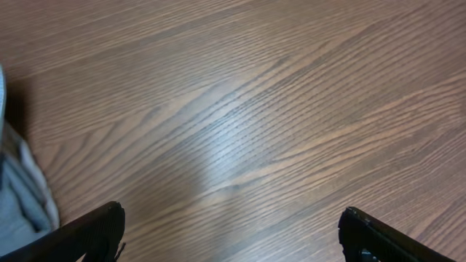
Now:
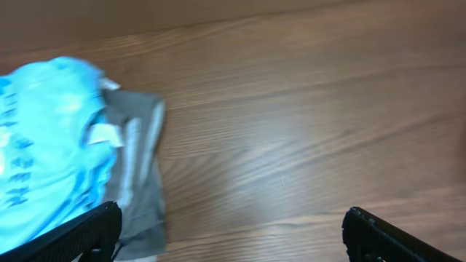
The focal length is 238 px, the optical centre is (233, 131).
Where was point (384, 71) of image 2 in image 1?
out of view
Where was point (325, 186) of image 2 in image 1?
[267, 130]
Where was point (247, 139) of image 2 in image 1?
[158, 93]
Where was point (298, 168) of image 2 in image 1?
[230, 116]
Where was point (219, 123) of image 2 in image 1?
[114, 79]
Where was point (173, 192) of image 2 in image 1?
[68, 186]
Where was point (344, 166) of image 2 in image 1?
[284, 101]
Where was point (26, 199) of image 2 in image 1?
out of view
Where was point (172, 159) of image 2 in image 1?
[56, 143]
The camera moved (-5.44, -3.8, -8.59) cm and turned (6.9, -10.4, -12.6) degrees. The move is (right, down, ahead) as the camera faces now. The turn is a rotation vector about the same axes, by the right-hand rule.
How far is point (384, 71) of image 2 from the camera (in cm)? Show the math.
In image 1: out of view, so can't triangulate
Depth by eye ~ 43.1 cm
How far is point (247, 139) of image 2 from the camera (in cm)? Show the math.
In image 1: (158, 93)
Lens distortion: small
Corrected for the turn = (158, 93) rotated by (-6.9, 10.4, 12.6) degrees = (210, 113)
Parallax in x = 210 - 247 = -37 px
Pixels from centre = 210 - 233 = -23 px
Depth = (focal length * move right - pixels from centre * move ahead) / parallax = (238 * (-5.44) - (-23) * (-8.59)) / (-37) = (-1294.72 - 197.57) / (-37) = -1492.29 / (-37) = 40.3 cm
